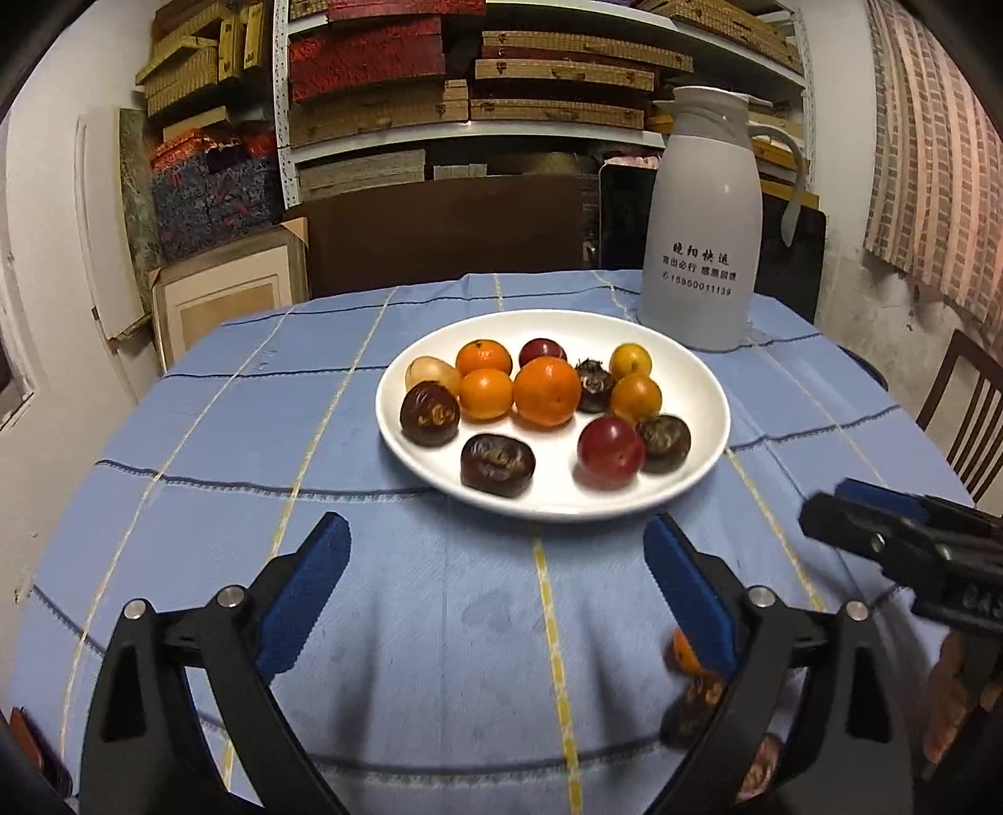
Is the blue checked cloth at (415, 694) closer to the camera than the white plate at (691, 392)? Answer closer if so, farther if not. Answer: closer
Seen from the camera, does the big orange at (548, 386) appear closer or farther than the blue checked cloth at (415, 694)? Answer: farther
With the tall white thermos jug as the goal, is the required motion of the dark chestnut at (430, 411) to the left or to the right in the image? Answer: right
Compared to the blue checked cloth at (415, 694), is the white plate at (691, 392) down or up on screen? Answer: up
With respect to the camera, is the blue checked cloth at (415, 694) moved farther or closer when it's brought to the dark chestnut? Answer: farther
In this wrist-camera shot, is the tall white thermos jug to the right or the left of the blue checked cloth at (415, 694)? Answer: right
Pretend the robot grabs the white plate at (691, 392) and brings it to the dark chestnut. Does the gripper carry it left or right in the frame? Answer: left
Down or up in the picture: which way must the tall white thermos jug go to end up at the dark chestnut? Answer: down
